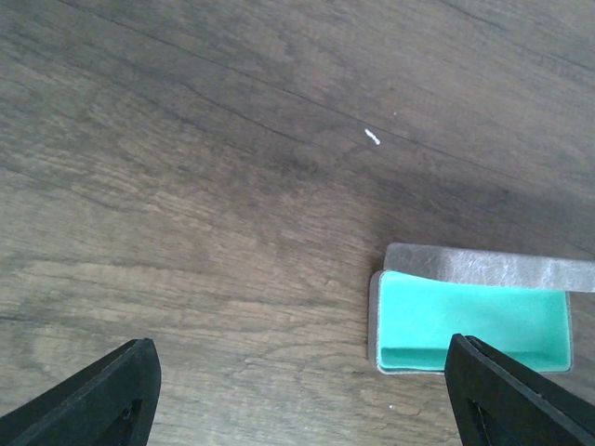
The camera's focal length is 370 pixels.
Tell me the distance from the viewpoint to the spot at (x=450, y=319). Measure in cm. Answer in JSON.
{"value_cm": 26.4}
Tell me the distance from the viewpoint to the spot at (x=160, y=34). Measure in cm. Answer in JSON.
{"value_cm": 23.9}
Tell me the distance from the viewpoint to the spot at (x=404, y=225). Measure in cm. Answer in JSON.
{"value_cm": 26.7}
